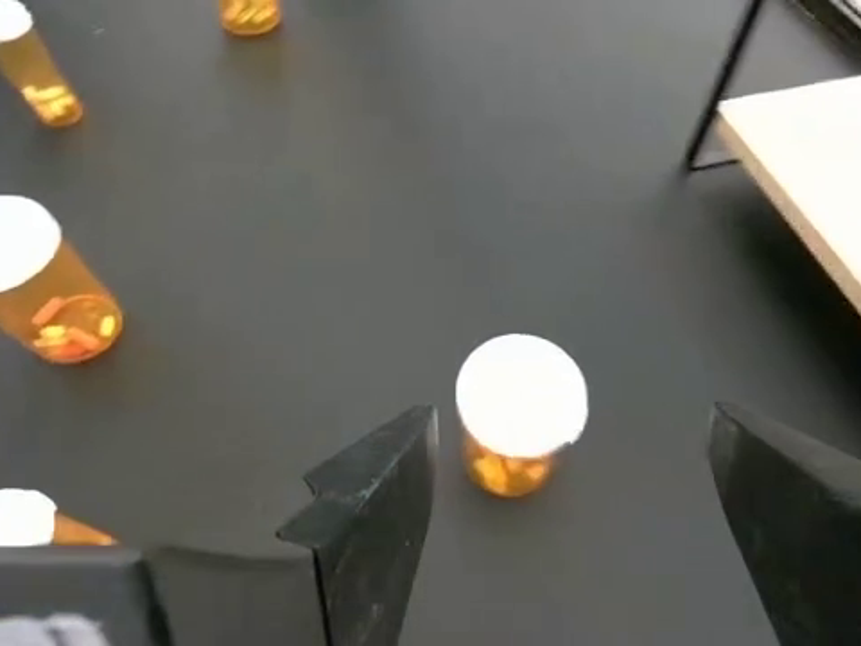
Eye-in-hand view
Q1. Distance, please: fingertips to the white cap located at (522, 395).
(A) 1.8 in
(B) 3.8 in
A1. (B) 3.8 in

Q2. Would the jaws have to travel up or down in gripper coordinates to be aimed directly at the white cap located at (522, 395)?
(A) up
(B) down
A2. (B) down

